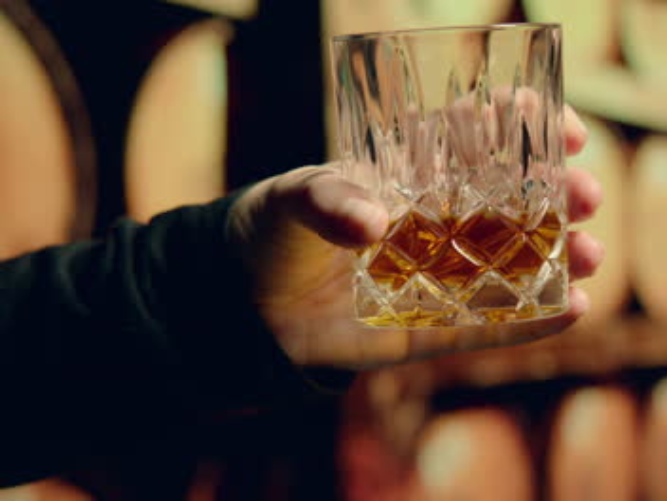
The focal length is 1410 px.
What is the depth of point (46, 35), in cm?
246.6
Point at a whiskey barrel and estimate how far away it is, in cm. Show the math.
Pixel: (607, 221)
Opposite edges: (601, 122), (609, 317)
Apparent size = √((609 − 601)² + (317 − 122)²) = 195 px
Physical size ≈ 58.0 cm
Depth = focal length × physical size / apparent size = 1410 × 58.0 / 195 = 419.4 cm
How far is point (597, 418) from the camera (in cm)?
417.7
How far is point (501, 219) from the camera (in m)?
2.12
